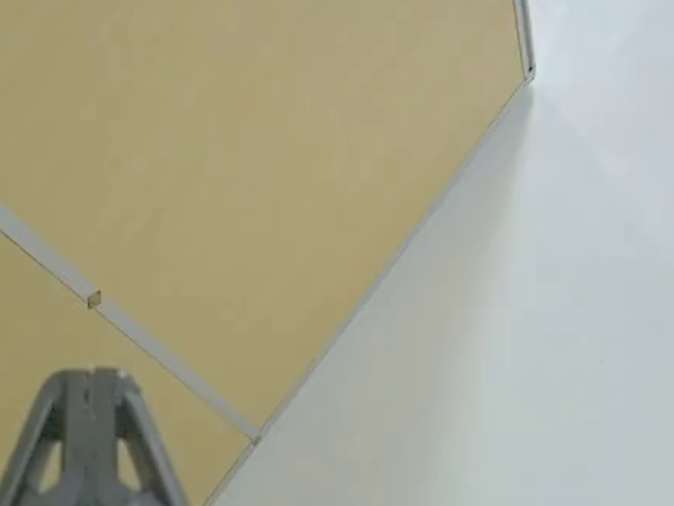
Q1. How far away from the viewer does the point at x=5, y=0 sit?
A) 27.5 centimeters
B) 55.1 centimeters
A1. B

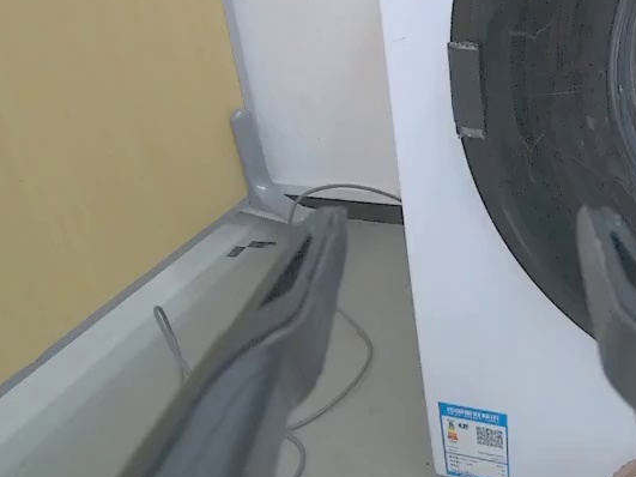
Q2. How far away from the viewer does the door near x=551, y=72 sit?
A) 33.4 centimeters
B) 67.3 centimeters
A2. A

